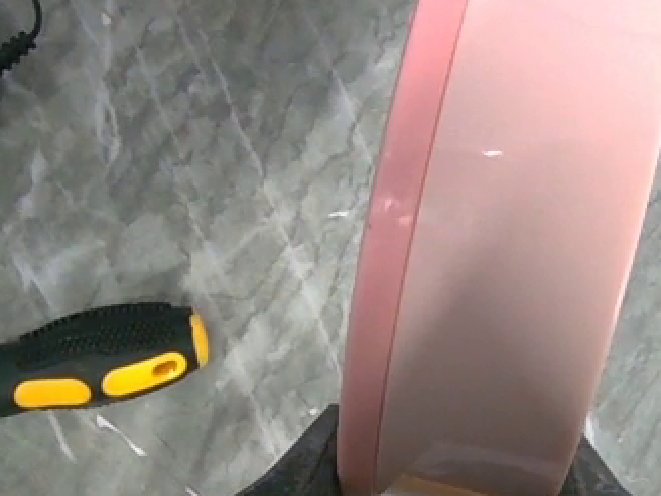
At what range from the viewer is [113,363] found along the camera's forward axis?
0.800ft

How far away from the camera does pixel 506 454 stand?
97 mm

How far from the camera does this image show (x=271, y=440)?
280 mm

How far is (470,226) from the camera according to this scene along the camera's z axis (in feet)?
0.285

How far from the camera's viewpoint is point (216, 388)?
10.83 inches

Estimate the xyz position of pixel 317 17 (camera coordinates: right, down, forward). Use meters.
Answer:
(-0.003, -0.071, 0.282)

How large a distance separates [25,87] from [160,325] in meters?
0.075

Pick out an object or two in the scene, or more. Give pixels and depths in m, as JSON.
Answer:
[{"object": "round pink socket disc", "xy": [533, 178], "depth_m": 0.085}]

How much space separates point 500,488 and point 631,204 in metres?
0.038

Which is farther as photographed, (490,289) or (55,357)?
(55,357)

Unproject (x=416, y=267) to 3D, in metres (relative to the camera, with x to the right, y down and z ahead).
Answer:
(0.009, 0.002, 0.089)

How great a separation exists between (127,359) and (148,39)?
93 millimetres

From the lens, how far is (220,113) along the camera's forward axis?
0.901 ft

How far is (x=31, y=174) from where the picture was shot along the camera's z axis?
0.262m

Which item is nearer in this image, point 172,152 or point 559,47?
point 559,47

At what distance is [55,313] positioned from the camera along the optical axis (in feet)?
0.865

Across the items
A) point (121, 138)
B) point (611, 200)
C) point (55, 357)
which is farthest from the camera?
point (121, 138)

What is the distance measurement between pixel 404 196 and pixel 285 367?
0.651ft
